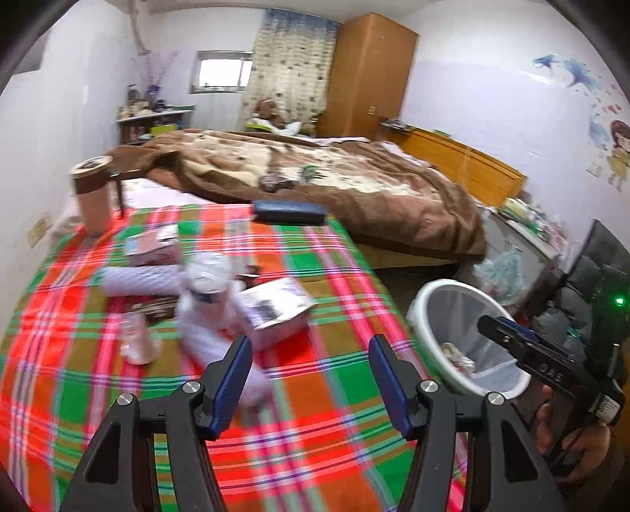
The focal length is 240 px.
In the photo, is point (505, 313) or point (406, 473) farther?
point (505, 313)

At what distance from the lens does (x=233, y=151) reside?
105.1 centimetres

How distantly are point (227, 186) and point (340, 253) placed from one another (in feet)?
1.632

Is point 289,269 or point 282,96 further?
point 282,96

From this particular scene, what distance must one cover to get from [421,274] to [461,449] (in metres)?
1.146

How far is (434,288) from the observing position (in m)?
0.364

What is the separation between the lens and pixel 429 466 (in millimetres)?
41

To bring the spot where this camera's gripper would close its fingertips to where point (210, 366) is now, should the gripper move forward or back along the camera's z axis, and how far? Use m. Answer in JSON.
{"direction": "back", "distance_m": 0.042}

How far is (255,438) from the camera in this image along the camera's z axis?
0.520ft

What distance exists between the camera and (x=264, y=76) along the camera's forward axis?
1.858 metres

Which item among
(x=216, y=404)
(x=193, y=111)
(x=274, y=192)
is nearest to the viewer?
(x=216, y=404)

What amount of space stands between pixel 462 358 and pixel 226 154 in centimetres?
113.7

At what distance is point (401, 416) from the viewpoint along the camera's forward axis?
0.067 m

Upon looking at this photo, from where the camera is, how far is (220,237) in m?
0.369

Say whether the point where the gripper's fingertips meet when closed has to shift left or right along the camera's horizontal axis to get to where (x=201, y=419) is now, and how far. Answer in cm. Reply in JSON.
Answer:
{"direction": "left", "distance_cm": 3.6}

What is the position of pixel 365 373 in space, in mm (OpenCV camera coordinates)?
(54, 99, 228)

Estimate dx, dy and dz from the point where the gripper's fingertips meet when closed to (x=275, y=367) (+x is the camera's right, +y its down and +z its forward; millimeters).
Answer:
(-35, 52, 88)

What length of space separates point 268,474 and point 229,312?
0.523ft

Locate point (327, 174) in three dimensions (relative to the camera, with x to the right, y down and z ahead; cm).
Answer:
(6.5, -45.3, 101.4)

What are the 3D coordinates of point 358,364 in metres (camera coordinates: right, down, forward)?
(0.047, 0.091, 0.236)

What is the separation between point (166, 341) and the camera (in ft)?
0.685

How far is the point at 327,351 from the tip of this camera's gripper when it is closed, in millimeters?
122

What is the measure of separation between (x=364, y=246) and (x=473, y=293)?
45.3cm

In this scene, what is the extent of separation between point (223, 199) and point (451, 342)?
65.9cm

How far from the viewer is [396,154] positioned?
1.585 meters

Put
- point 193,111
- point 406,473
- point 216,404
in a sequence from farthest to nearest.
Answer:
point 193,111
point 406,473
point 216,404
